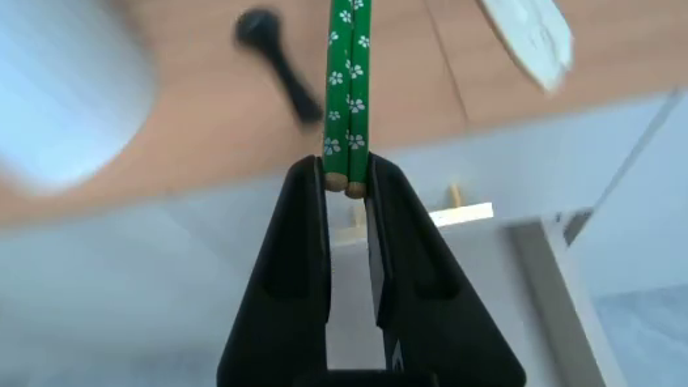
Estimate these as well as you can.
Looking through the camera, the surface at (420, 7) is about 37.1cm away.
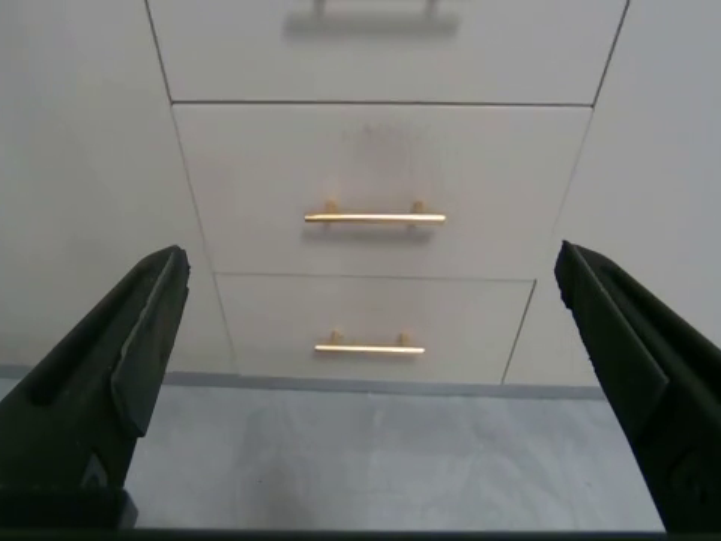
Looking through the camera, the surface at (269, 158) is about 51.5cm away.
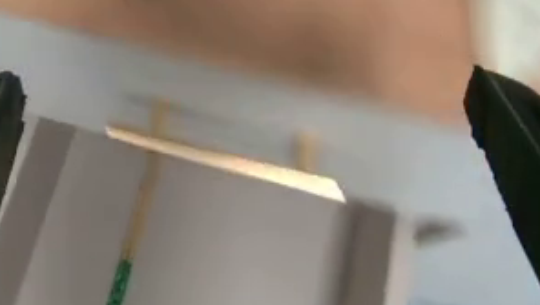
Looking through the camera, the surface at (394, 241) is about 54.6cm away.
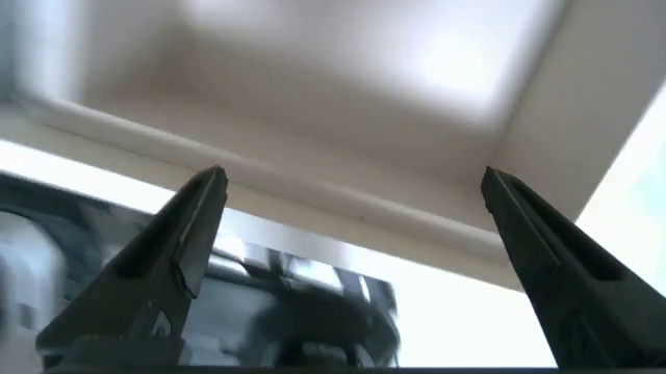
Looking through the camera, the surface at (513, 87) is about 30.2cm away.
